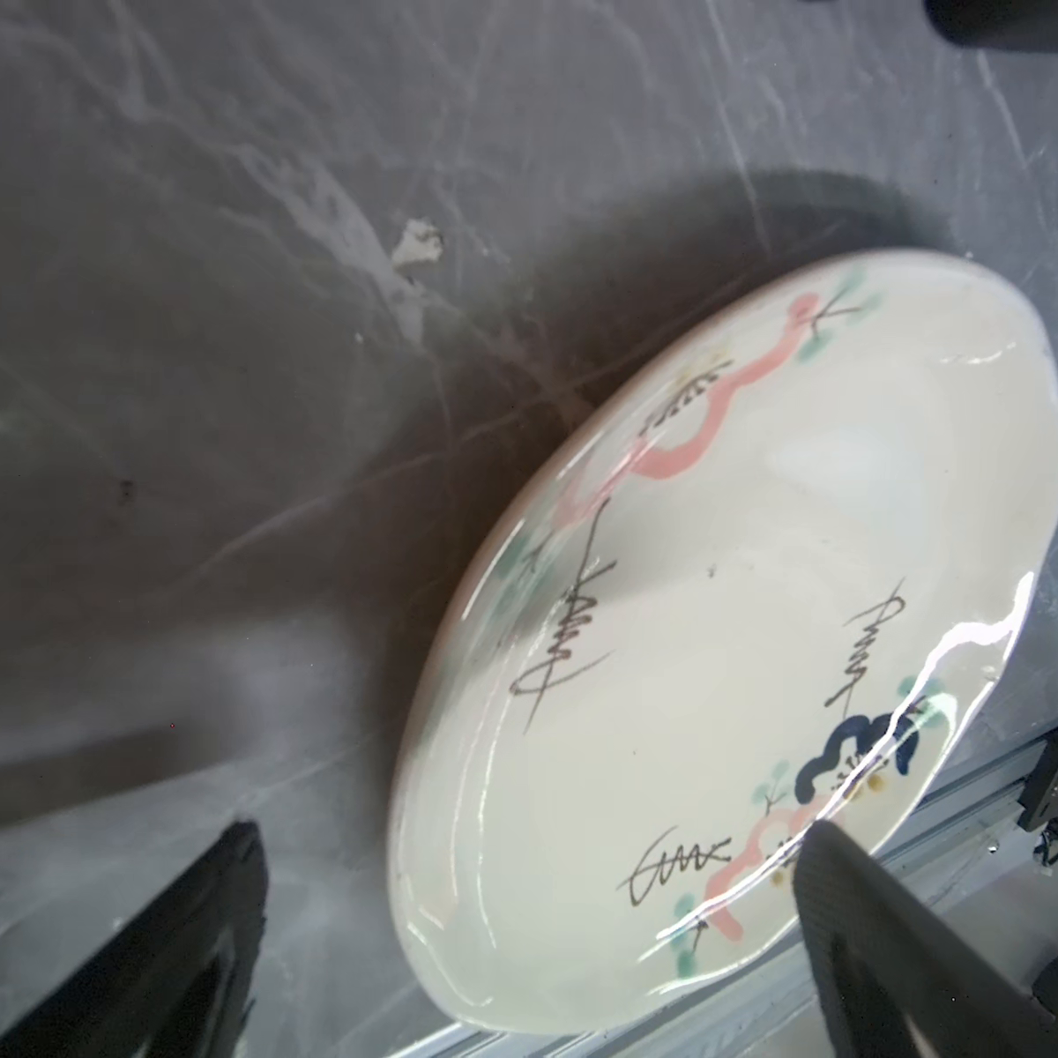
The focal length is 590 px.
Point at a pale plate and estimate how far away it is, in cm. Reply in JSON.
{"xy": [725, 644], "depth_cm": 15.1}
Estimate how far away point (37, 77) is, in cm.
6.6
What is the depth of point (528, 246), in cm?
9.7
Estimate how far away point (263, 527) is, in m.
0.096
